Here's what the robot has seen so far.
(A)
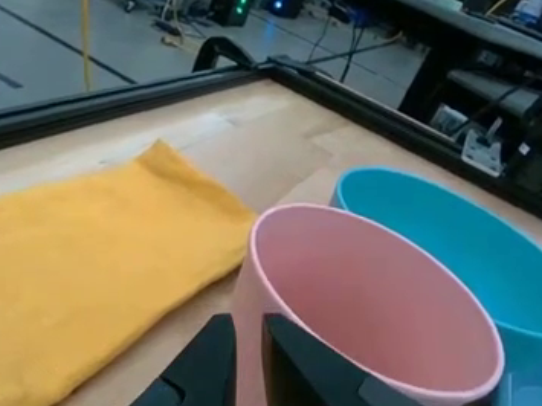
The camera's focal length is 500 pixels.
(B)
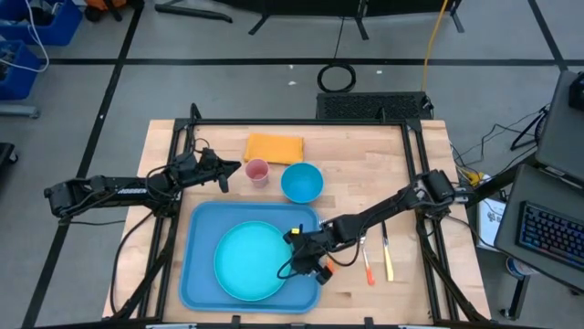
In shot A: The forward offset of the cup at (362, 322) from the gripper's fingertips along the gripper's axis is 7 cm.
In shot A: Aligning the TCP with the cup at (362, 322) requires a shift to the right.
